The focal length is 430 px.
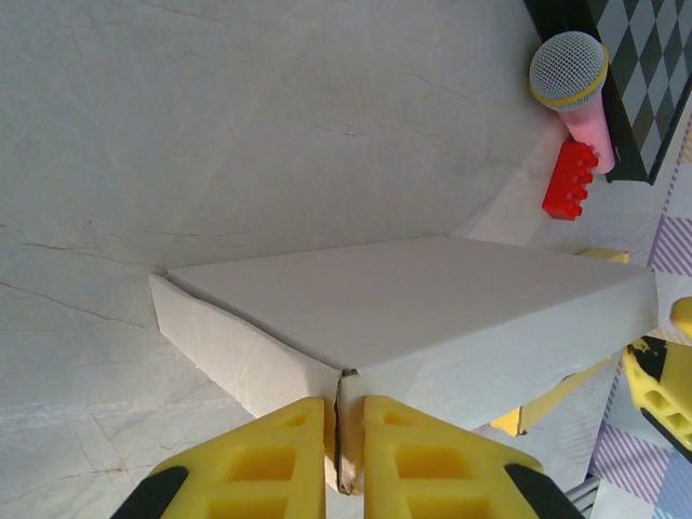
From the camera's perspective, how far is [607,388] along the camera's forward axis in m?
0.62

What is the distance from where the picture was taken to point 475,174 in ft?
1.02

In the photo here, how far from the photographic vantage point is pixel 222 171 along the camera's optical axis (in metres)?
0.19

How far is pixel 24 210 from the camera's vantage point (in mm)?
150

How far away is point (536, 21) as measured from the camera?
0.32 metres

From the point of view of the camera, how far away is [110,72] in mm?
158

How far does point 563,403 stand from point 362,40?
491 mm

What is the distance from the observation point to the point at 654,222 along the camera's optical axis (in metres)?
0.60

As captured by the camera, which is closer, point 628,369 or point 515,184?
point 628,369

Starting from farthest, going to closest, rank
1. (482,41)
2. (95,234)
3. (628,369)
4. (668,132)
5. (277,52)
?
(668,132) → (482,41) → (628,369) → (277,52) → (95,234)

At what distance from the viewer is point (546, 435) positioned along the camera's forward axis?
0.50m

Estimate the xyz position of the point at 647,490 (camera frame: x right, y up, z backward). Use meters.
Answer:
(0.474, -0.354, -0.649)

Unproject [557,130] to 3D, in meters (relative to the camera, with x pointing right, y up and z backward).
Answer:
(0.193, 0.116, -0.374)

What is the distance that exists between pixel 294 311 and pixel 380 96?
0.16 meters

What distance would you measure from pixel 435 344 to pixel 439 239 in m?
0.17

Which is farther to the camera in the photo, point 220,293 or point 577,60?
point 577,60

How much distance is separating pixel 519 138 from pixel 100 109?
0.30m

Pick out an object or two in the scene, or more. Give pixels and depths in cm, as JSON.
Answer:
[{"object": "toy microphone", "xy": [570, 81], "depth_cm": 29.7}, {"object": "red brick", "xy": [570, 178], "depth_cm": 37.5}]
